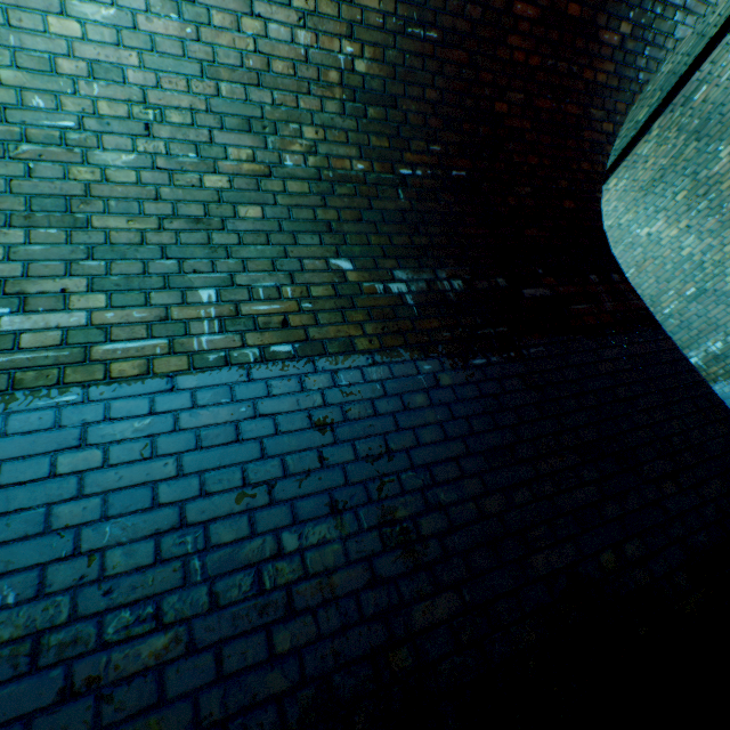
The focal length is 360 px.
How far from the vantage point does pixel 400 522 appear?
1.50 m

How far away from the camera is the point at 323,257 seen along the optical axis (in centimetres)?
216

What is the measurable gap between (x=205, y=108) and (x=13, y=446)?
6.48 ft

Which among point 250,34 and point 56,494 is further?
point 250,34

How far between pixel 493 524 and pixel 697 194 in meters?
6.48

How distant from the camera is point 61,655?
1047mm

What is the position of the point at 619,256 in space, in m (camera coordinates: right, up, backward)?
(4.36, 1.86, -6.24)

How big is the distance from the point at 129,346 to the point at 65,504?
659 mm

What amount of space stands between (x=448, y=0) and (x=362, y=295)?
2.26 metres

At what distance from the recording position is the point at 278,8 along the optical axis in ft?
7.17

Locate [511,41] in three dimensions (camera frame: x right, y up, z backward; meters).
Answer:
(1.13, 2.49, -2.81)

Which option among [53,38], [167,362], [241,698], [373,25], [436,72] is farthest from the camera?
[436,72]

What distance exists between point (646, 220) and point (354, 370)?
6.33 meters

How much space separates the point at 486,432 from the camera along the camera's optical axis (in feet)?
6.07

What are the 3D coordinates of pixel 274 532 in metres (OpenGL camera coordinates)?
(-0.34, -0.62, -1.36)

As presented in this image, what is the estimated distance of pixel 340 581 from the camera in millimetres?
1327

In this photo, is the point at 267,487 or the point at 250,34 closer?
the point at 267,487

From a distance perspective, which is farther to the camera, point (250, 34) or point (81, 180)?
point (250, 34)

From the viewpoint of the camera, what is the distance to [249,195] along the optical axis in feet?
7.02

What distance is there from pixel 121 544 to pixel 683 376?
11.0ft

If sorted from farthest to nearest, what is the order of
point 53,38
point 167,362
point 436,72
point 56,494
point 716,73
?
point 716,73 > point 436,72 > point 53,38 > point 167,362 > point 56,494

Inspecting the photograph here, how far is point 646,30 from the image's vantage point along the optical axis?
322 centimetres

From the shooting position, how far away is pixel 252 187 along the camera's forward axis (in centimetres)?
216
